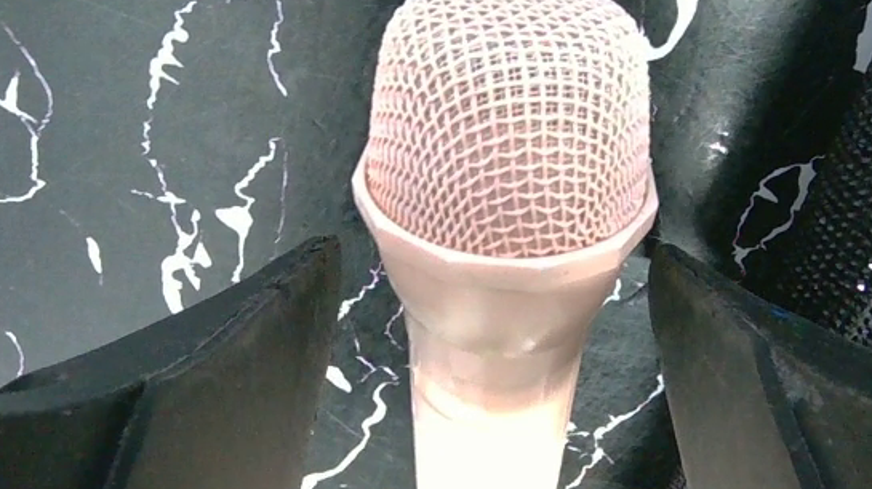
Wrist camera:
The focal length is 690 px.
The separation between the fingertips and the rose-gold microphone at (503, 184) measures 6 centimeters.
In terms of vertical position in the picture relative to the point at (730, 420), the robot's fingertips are further up.
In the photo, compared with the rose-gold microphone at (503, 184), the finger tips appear lower.
